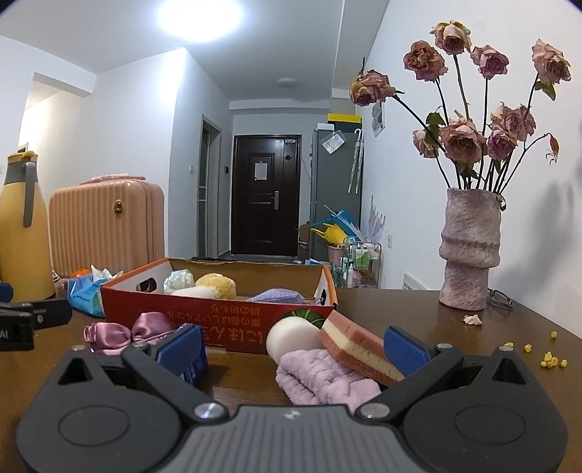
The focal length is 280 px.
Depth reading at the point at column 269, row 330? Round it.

1 foot

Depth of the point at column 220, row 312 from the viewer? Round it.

1 foot

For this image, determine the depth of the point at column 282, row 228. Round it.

16 feet

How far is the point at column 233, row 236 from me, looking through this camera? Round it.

16 feet

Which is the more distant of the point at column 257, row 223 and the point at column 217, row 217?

the point at column 257, row 223

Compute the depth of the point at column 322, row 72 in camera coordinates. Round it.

11 feet

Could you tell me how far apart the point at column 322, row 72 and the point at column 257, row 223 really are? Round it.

9 feet

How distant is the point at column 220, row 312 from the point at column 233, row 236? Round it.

15 feet

